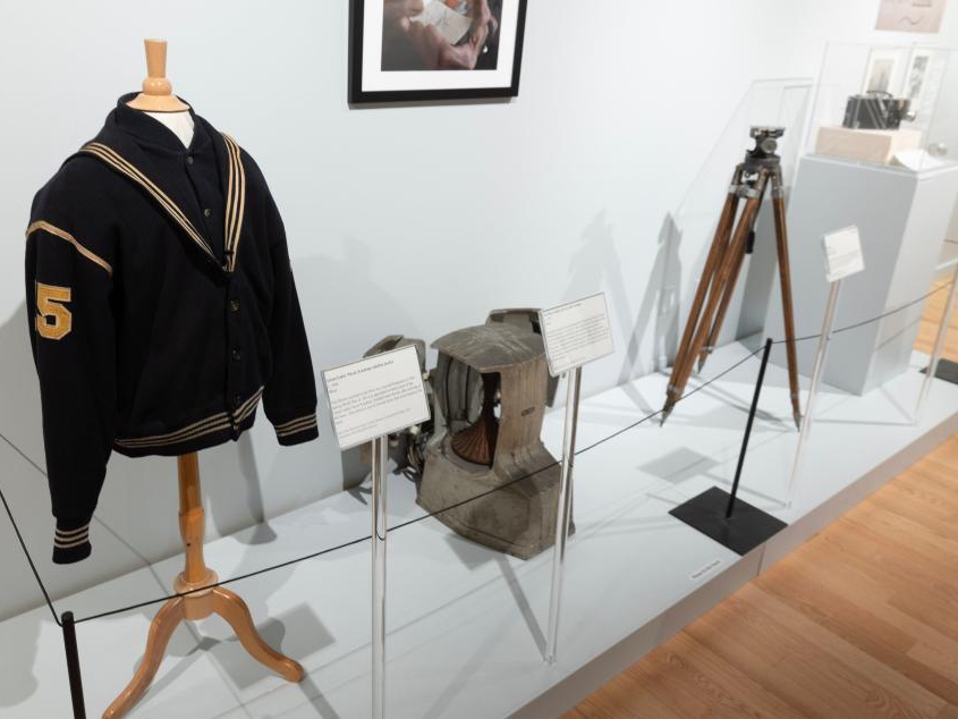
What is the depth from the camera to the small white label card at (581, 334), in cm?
182.9
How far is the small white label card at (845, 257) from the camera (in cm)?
263.5
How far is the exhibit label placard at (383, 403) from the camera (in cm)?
145.9
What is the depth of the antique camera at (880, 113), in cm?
347.1
